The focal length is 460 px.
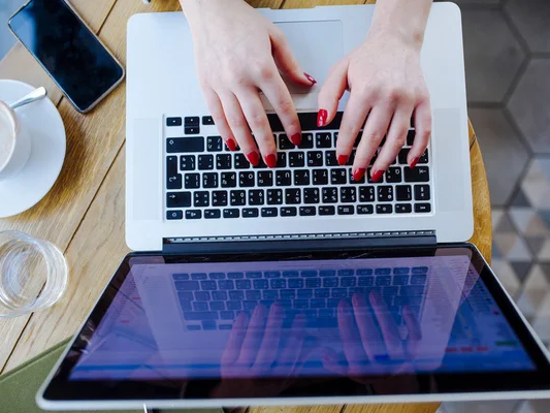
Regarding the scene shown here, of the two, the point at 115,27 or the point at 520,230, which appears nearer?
the point at 115,27

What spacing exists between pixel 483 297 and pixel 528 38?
827mm

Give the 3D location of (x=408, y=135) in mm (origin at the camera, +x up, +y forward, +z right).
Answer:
(82, 531, 155)

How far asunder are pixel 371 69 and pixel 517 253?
0.70m

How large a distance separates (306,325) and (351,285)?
0.07 meters

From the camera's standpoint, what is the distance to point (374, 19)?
53cm

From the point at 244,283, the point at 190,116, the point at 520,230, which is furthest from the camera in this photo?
the point at 520,230

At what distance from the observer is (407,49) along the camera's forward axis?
20.1 inches

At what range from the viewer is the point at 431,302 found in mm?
430

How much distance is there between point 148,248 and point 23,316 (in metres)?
0.19

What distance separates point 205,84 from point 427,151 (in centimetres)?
27

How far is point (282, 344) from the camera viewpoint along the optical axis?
15.7 inches

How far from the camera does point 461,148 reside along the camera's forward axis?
53 cm

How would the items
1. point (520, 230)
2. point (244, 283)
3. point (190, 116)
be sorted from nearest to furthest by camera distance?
point (244, 283)
point (190, 116)
point (520, 230)

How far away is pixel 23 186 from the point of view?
563 mm

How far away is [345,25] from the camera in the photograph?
561 millimetres

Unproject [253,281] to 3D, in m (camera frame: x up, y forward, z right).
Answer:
(-0.08, 0.47, -0.02)

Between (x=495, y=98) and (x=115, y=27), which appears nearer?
(x=115, y=27)

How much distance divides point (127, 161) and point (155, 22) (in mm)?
175

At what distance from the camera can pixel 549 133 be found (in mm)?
1005

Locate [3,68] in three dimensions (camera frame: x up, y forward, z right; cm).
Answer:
(18, 60, -35)

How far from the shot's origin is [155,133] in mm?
551

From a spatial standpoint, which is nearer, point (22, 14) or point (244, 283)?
point (244, 283)
